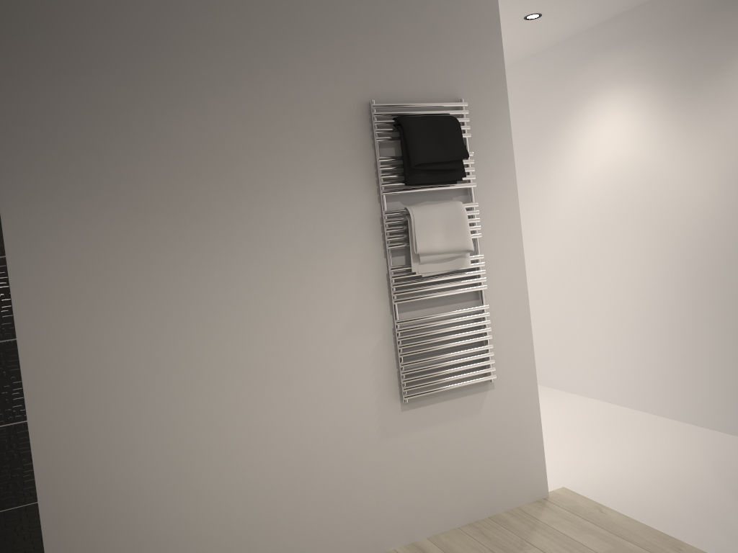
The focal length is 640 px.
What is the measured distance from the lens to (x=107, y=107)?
228cm

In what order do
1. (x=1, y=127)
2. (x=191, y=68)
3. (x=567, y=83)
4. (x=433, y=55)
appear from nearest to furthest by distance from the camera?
(x=1, y=127) → (x=191, y=68) → (x=433, y=55) → (x=567, y=83)

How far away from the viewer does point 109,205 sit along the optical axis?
2274mm

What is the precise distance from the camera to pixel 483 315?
2.87 m

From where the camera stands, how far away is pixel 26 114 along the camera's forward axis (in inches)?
85.4

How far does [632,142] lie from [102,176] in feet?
10.3

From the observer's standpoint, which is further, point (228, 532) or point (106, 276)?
point (228, 532)

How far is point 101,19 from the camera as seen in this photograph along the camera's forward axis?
2272 millimetres

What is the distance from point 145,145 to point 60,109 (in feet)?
0.97

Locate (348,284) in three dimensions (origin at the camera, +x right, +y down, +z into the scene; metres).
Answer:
(-0.09, 0.12, 2.65)

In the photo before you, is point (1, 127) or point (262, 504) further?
point (262, 504)

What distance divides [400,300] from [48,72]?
156cm

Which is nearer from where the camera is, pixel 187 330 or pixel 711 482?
pixel 187 330

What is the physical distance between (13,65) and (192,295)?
986 millimetres

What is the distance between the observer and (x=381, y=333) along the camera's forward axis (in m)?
2.71

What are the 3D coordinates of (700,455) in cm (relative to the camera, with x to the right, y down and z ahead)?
(175, 105, 336)

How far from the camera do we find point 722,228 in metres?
3.50

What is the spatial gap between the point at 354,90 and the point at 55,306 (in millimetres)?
1418

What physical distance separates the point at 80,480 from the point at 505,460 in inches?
71.0

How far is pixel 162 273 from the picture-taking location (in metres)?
2.34

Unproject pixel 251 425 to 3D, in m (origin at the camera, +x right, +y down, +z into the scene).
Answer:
(-0.45, 0.66, 2.47)

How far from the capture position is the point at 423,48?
9.22 ft

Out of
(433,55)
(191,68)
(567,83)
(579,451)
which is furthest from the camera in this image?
(567,83)
